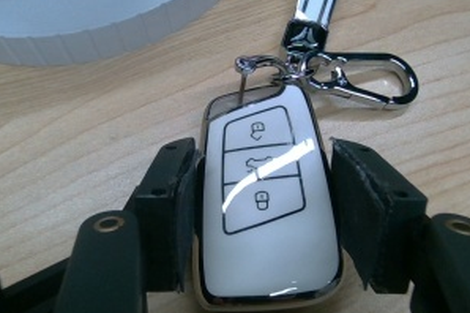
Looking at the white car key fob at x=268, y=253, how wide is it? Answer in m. Probably around 0.032 m.
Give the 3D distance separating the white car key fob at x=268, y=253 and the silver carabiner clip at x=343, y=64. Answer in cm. About 7.5 cm, straight-line.
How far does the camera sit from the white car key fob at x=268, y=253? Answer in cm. The camera is 7.9 cm from the white car key fob at x=268, y=253.
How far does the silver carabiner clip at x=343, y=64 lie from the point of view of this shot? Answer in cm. I'd say 12.0 cm.
